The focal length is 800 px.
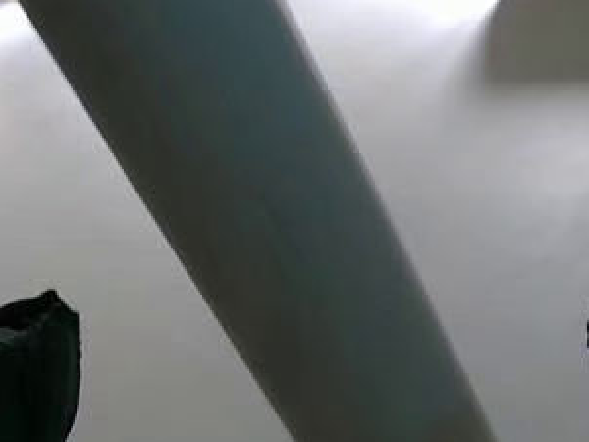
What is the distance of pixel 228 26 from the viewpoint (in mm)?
68

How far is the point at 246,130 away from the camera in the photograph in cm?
7.2

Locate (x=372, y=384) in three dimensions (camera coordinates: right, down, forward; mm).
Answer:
(8, 17, 82)

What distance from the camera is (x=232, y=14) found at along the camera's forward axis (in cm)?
6.8

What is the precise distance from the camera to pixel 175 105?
0.232 ft

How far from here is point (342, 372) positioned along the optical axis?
0.080m

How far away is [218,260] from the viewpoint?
7.7cm

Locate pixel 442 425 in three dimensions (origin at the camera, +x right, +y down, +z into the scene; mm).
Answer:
(16, 22, 86)

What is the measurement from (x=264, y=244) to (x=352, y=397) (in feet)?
0.064

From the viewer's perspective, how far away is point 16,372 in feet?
0.267

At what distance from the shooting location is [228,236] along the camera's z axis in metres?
0.077

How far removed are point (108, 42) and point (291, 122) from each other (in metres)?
0.017

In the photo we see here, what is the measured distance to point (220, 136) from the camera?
73mm

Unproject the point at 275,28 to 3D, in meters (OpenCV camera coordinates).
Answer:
(-0.002, -0.017, 0.070)
